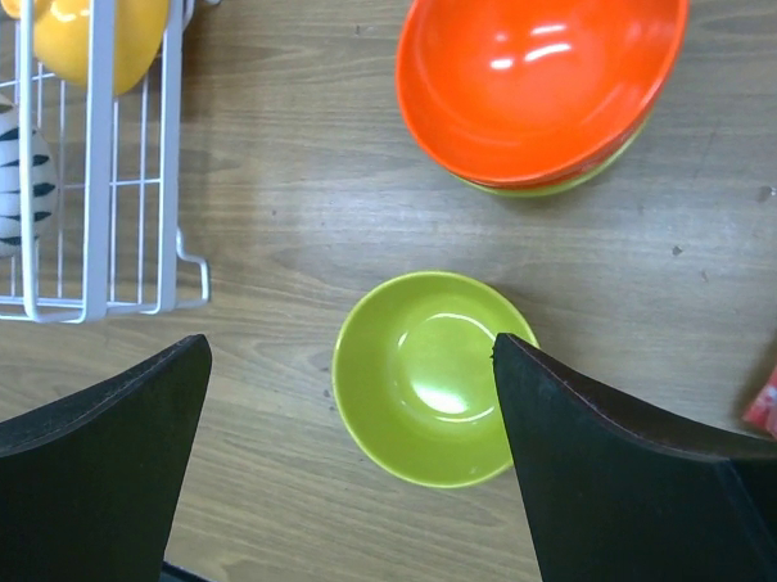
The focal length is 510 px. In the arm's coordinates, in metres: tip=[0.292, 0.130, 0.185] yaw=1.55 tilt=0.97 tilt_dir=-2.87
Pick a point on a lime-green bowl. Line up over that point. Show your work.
Lime-green bowl: at (412, 377)
Where the gripper would land: (464, 321)
Gap right in the picture ≈ -0.033 m
Gap up in the picture ≈ -0.034 m
Picture right, in the arm's axes = (cos(yaw), sin(yaw)) = (cos(1.55), sin(1.55)) = (0.021, 1.000)
Picture up, in the arm's axes = (-sin(yaw), cos(yaw)) = (-1.000, 0.021)
Move = gap right * picture right + gap up * picture up = -0.033 * (0.021, 1.000) + (-0.034) * (-1.000, 0.021) = (0.033, -0.034) m
Target = tip + move = (0.292, 0.130) + (0.033, -0.034) = (0.325, 0.096) m
Length of the move = sqrt(0.033^2 + (-0.034)^2) = 0.047 m
Lined up before moving (within 0.02 m)? 0.047 >= 0.02, so no
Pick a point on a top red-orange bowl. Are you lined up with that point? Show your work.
Top red-orange bowl: at (529, 71)
Where the gripper would land: (464, 321)
Gap right in the picture ≈ 0.046 m
Gap up in the picture ≈ 0.111 m
Picture right, in the arm's axes = (cos(yaw), sin(yaw)) = (cos(1.55), sin(1.55)) = (0.021, 1.000)
Picture up, in the arm's axes = (-sin(yaw), cos(yaw)) = (-1.000, 0.021)
Move = gap right * picture right + gap up * picture up = 0.046 * (0.021, 1.000) + 0.111 * (-1.000, 0.021) = (-0.110, 0.048) m
Target = tip + move = (0.292, 0.130) + (-0.110, 0.048) = (0.182, 0.178) m
Length of the move = sqrt((-0.110)^2 + 0.048^2) = 0.120 m
Lined up (within 0.02 m)? 0.120 >= 0.02, so no
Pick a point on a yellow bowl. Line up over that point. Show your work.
Yellow bowl: at (62, 8)
Where the gripper would land: (464, 321)
Gap right in the picture ≈ -0.207 m
Gap up in the picture ≈ 0.183 m
Picture right, in the arm's axes = (cos(yaw), sin(yaw)) = (cos(1.55), sin(1.55)) = (0.021, 1.000)
Picture up, in the arm's axes = (-sin(yaw), cos(yaw)) = (-1.000, 0.021)
Move = gap right * picture right + gap up * picture up = -0.207 * (0.021, 1.000) + 0.183 * (-1.000, 0.021) = (-0.187, -0.203) m
Target = tip + move = (0.292, 0.130) + (-0.187, -0.203) = (0.105, -0.073) m
Length of the move = sqrt((-0.187)^2 + (-0.203)^2) = 0.276 m
Lined up before moving (within 0.02 m)? 0.276 >= 0.02, so no
